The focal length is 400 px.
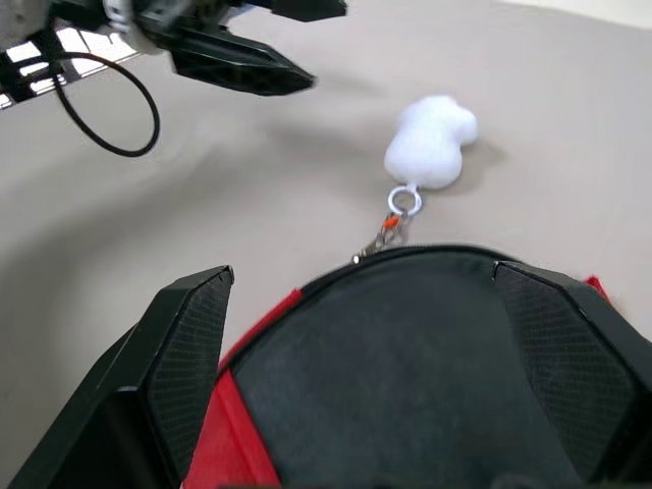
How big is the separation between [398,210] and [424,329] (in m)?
0.090

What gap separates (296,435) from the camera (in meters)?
0.180

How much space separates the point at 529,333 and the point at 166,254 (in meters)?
0.240

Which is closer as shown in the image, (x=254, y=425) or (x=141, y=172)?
(x=254, y=425)

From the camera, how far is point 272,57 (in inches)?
7.69

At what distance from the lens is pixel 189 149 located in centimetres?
35.1

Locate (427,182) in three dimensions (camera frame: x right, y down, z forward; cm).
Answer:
(7.2, -4.2, 27.3)

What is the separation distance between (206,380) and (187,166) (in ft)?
0.931

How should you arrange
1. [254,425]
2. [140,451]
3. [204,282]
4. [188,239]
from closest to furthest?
[140,451]
[204,282]
[254,425]
[188,239]

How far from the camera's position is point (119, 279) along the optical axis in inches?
10.48

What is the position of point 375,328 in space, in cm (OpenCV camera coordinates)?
(2.8, 4.3, 20.7)

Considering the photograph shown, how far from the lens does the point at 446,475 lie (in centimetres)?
16.0

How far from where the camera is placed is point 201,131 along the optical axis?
1.200 ft

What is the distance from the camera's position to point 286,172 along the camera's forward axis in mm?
308

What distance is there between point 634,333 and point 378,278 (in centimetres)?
16.1

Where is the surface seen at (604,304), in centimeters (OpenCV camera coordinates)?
(5.2, 1.1, 7.2)

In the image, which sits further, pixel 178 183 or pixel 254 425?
pixel 178 183

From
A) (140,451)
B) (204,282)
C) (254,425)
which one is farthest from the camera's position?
(254,425)

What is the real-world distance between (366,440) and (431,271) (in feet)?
0.313

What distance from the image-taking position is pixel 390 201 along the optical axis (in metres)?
0.271

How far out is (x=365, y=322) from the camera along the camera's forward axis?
210mm

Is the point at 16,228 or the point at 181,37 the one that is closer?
the point at 181,37
